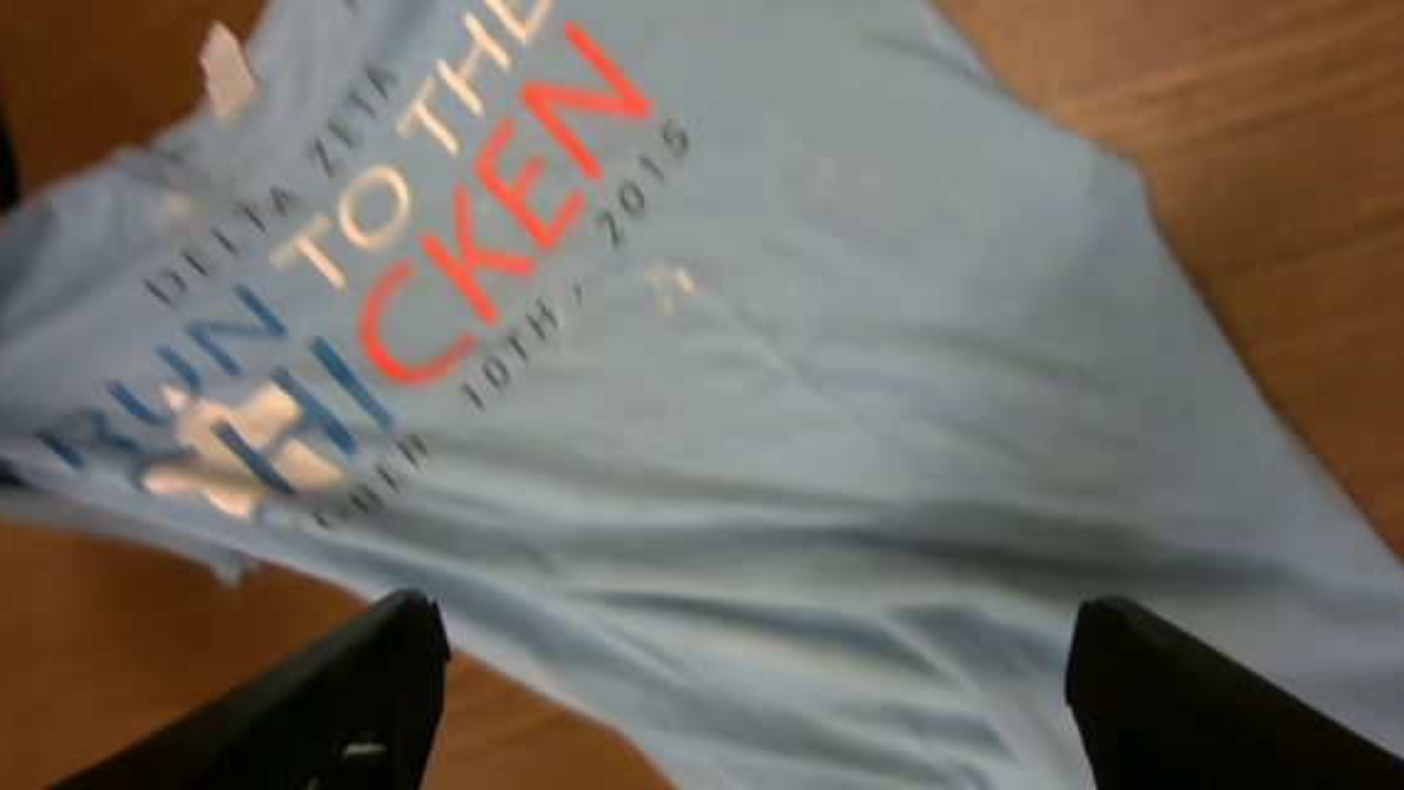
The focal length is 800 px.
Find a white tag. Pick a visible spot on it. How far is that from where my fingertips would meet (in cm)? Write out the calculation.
Where the fingertips would meet: pixel (753, 636), depth ≈ 9.5 cm
White tag: pixel (228, 75), depth ≈ 41.8 cm
Forward = object depth − fingertip depth = 41.8 − 9.5 = 32.3 cm
Right of the fingertips ≈ -27.8 cm
Down from the fingertips ≈ -17.6 cm
Total distance = √(forward² + right² + down²) = √(32.3² + (-27.8)² + (-17.6)²) = 46.1 cm
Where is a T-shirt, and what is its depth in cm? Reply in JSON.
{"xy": [632, 324], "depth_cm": 35.7}
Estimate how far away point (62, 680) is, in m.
0.543
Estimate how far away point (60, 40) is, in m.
0.460
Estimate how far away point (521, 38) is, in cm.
35.7
